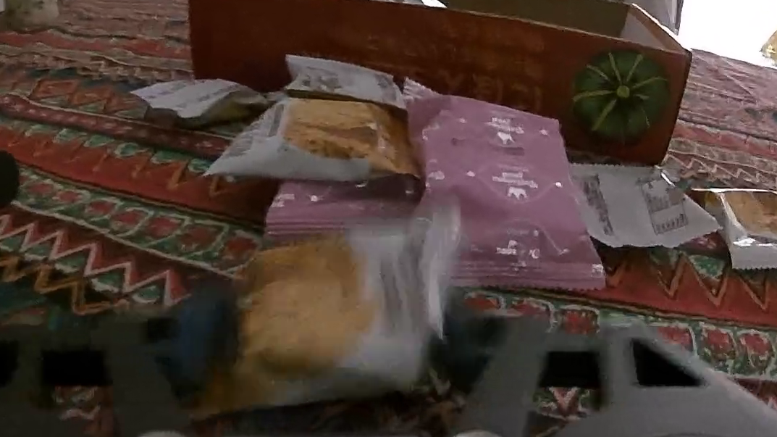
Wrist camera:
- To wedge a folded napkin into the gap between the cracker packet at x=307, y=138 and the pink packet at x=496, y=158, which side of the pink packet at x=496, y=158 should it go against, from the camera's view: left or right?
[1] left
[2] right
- 1
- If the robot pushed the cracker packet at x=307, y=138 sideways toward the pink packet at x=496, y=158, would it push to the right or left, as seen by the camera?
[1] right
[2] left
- 1
